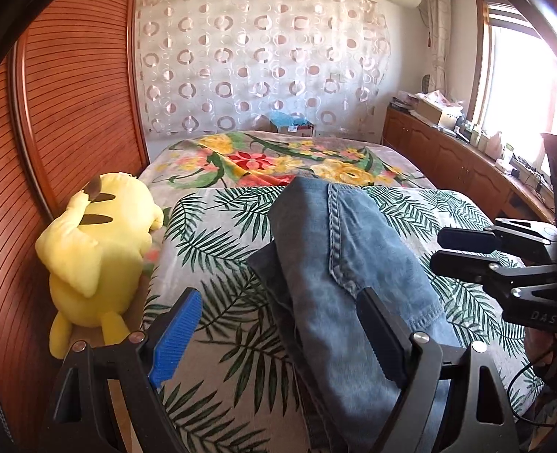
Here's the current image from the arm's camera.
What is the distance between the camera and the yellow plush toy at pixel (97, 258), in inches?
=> ~11.9 in
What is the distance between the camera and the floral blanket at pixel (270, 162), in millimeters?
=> ~1024 mm
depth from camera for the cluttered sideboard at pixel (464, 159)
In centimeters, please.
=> ~106.6 cm
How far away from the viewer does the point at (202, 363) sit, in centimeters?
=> ~15.9 cm
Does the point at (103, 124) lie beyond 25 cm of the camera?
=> yes
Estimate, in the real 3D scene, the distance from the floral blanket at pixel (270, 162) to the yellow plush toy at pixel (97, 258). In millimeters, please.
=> ~848 mm
